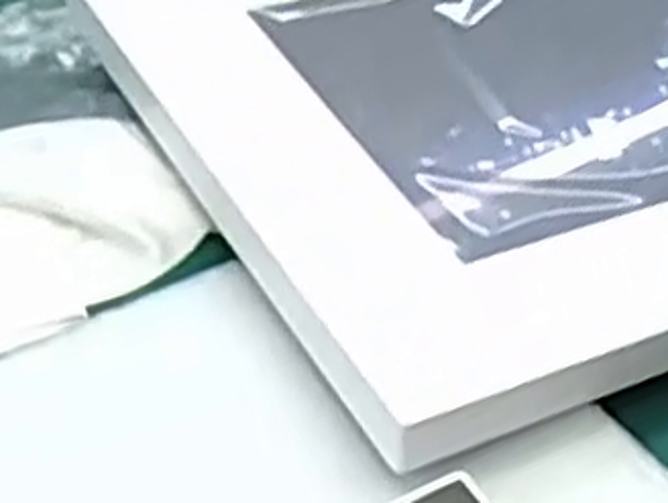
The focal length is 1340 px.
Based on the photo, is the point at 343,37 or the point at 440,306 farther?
the point at 343,37

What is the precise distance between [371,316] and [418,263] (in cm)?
2.5

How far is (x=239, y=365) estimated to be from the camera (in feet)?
1.263

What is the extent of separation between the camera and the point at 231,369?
384 mm

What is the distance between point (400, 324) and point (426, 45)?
0.152 metres

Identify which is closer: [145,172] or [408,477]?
[408,477]

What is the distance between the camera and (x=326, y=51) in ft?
1.558

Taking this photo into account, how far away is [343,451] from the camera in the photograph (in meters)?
0.364

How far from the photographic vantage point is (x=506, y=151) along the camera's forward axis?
44.6 centimetres

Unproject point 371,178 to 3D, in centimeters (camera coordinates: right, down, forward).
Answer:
(1.2, -2.3, 42.6)

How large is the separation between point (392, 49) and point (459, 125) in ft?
0.151

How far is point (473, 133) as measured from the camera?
1.505 ft

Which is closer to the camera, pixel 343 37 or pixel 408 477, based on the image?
pixel 408 477

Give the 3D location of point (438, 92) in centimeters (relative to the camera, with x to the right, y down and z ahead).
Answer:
(3.7, -5.6, 47.9)

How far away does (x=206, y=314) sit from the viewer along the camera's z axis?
40.3cm

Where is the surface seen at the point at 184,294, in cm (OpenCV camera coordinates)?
(-4.4, 1.3, 41.2)

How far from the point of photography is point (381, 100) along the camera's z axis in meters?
0.464

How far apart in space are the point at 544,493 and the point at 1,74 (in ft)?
0.880

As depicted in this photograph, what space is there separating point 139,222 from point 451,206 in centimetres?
10.1

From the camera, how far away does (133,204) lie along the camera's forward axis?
44.9 centimetres

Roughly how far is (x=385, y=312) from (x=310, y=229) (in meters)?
0.037
